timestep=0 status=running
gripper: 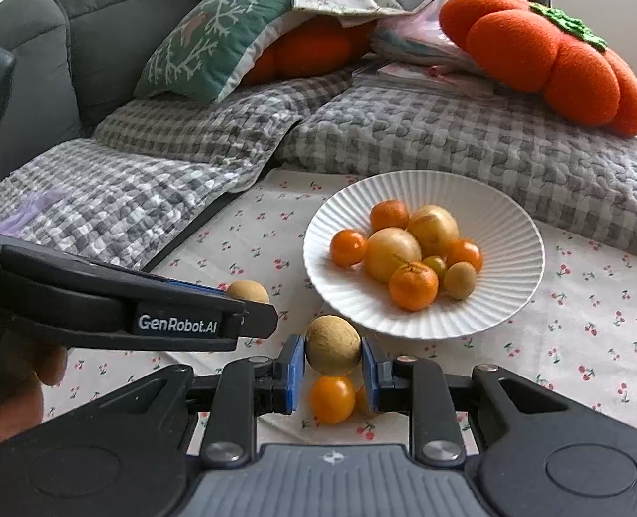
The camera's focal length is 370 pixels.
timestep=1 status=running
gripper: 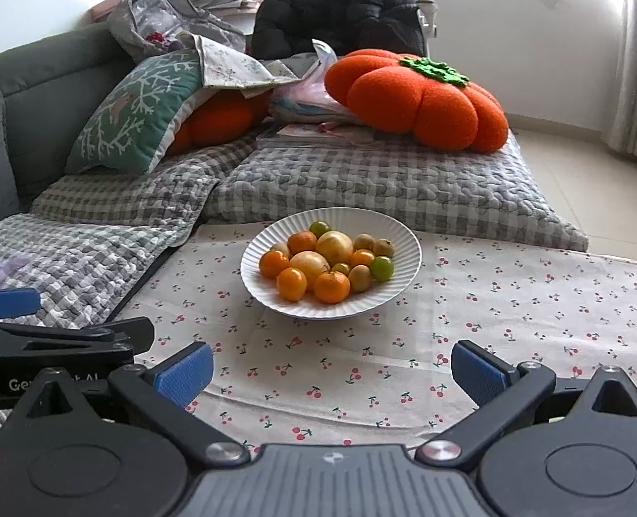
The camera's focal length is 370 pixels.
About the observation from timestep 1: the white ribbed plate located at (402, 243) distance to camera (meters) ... 0.440
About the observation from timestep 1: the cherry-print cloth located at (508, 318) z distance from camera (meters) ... 0.372
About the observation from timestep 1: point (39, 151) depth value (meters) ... 0.682
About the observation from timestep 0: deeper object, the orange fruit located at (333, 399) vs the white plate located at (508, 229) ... white plate
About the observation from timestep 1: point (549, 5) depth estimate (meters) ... 1.490
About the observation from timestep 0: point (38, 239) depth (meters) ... 0.343
